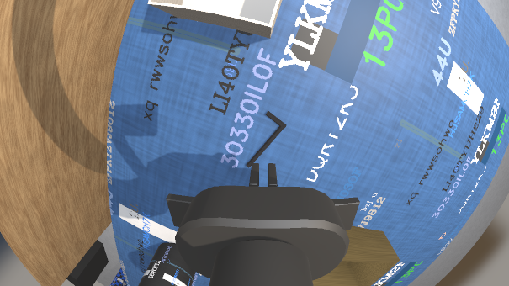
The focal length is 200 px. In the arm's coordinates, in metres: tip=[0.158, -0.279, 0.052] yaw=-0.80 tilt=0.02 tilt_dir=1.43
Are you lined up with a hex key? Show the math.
Hex key: at (270, 139)
Going straight down, the gripper lands at: (264, 146)
Error right in the picture ≈ 0.006 m
Error up in the picture ≈ 0.008 m
Picture right, in the arm's axes = (cos(yaw), sin(yaw)) = (cos(-0.80), sin(-0.80)) = (0.697, -0.717)
Picture up, in the arm's axes = (-sin(yaw), cos(yaw)) = (0.717, 0.697)
Move = error right × picture right + error up × picture up = 0.006 × (0.697, -0.717) + 0.008 × (0.717, 0.697) = (0.010, 0.001) m
New position = tip + move = (0.158, -0.279) + (0.010, 0.001) = (0.168, -0.278) m
Length of the move = √(0.010² + 0.001²) = 0.010 m
Lined up (within 0.02 m)? 0.010 < 0.02, so yes
